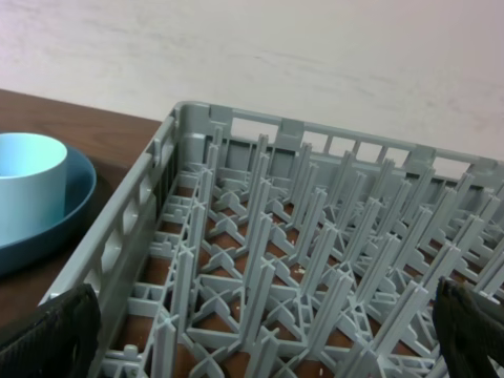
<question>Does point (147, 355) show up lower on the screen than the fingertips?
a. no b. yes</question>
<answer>b. yes</answer>
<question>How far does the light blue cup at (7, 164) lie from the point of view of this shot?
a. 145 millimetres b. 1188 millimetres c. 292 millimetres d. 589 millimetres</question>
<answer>c. 292 millimetres</answer>
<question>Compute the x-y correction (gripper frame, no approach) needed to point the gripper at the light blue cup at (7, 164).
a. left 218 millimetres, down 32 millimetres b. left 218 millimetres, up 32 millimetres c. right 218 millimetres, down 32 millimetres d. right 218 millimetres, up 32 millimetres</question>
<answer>a. left 218 millimetres, down 32 millimetres</answer>
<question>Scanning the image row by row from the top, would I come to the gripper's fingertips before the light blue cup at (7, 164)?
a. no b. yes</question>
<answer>a. no</answer>
